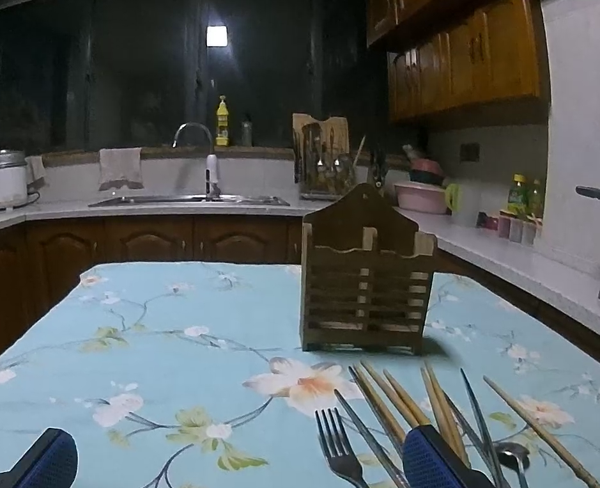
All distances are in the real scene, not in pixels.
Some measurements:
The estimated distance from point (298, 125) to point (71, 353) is 172 cm.
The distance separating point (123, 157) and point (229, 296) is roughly 156 cm.
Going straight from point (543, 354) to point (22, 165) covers 207 cm.
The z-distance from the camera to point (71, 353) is 36 cm.
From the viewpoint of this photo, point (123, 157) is 183 cm away.
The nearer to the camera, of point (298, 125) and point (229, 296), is point (229, 296).
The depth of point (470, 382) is 37 cm.
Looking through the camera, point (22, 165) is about 155 cm away.
